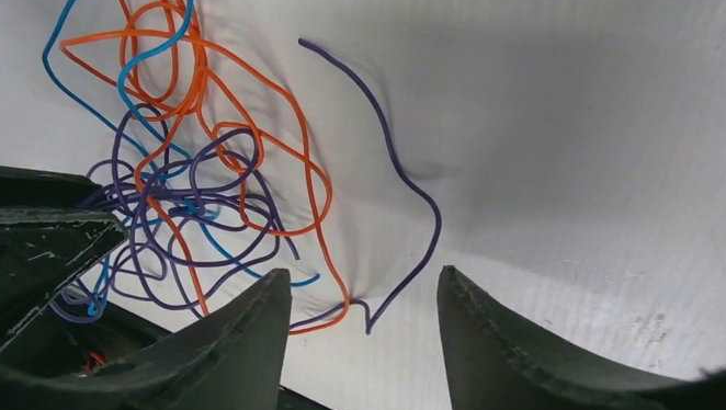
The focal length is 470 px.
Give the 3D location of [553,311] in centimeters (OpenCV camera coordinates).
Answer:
(6.6, 3.7, 16.2)

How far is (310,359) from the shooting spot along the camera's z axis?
0.798ft

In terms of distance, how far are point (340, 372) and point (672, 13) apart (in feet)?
0.654

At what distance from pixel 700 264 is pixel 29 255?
198 millimetres

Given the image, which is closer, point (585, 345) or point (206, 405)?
point (206, 405)

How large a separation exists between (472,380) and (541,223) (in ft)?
0.229

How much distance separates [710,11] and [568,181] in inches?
2.06

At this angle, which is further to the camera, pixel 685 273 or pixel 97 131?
pixel 97 131

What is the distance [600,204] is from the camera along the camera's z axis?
13.8 cm

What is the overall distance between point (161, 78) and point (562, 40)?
0.157 metres

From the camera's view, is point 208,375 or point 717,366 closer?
point 208,375

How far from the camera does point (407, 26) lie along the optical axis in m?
0.141

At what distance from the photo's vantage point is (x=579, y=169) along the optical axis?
0.446ft

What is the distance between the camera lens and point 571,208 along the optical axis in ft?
0.466

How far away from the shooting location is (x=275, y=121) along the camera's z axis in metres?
0.182

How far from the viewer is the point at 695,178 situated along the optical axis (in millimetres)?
123

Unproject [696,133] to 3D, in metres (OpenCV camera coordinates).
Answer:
(0.084, -0.018, 0.118)

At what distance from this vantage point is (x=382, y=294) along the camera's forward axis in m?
0.197

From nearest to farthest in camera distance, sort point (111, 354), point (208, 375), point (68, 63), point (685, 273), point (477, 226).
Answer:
point (208, 375), point (685, 273), point (477, 226), point (68, 63), point (111, 354)

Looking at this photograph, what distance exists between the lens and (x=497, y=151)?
5.72 inches

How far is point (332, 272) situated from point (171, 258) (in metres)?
0.093

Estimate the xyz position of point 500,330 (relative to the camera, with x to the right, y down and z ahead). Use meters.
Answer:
(0.027, 0.025, 0.091)

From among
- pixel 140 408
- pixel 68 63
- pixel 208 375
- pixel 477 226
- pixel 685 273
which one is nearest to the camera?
pixel 140 408
